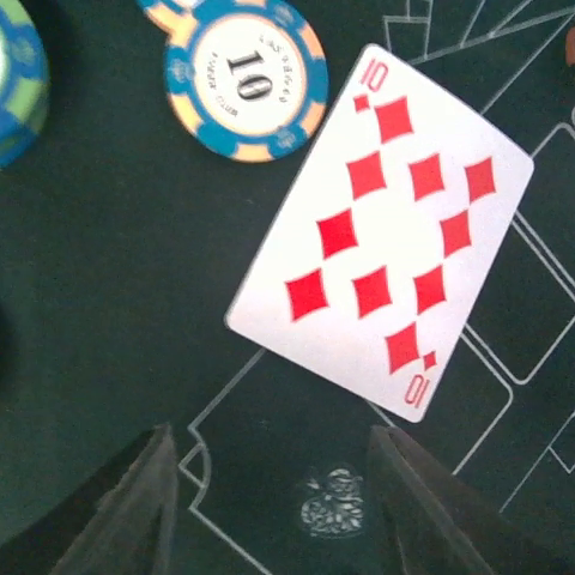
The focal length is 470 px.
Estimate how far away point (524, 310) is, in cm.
13.7
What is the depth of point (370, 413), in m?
0.125
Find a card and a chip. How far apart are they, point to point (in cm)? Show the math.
Card: at (363, 282), depth: about 12.3 cm
Chip: at (246, 68), depth: about 11.1 cm
Gap in the image plane: about 5.9 cm
Depth gap = 12.3 - 11.1 = 1.2 cm
Distance = sqrt(gap in the image plane^2 + depth gap^2) = sqrt(5.9^2 + 1.2^2) = 6.0 cm
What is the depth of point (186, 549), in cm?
11.3
